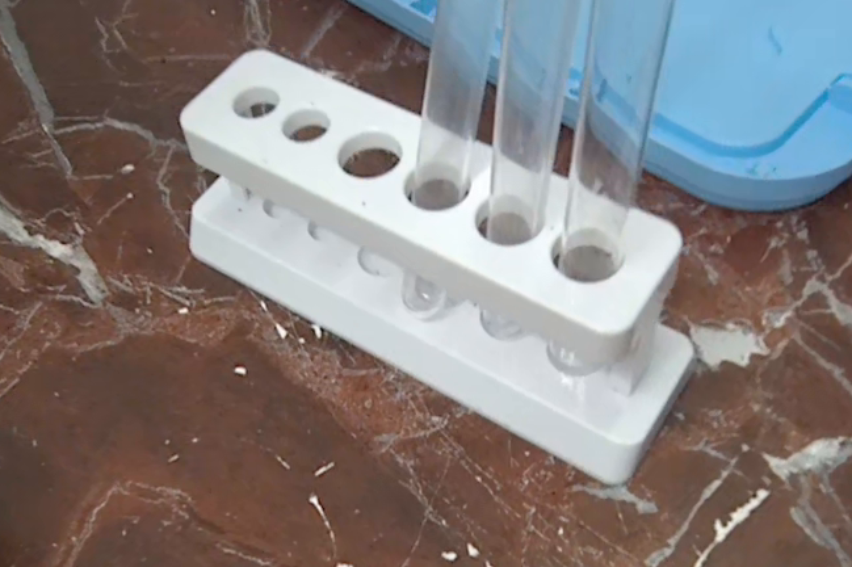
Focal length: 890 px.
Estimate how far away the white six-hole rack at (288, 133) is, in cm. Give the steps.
Actual size ≈ 15.6 cm
Edge pixels: (186, 105), (684, 379)
Size in the image = √((684 − 186)² + (379 − 105)²) = 568 px
Distance from the camera = focal length × actual size / size in the image = 890 × 15.6 / 568 = 24.4 cm
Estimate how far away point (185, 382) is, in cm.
26.6
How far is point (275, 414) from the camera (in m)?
0.257
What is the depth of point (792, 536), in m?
0.226
